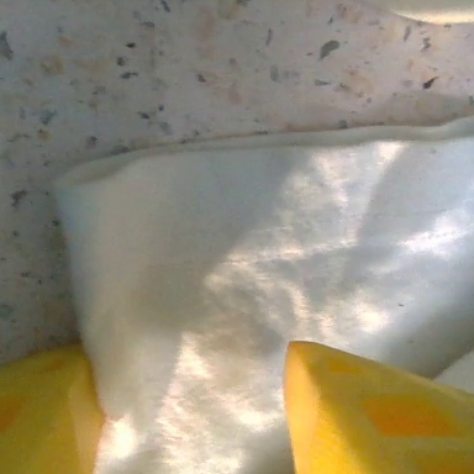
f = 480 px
| the white shirt seen at (322,253) camera range | 99 mm |
| lateral gap to the white shirt seen at (322,253) | 27 mm right |
| gripper-frame vertical shift to the white shirt seen at (322,253) | 16 mm up |
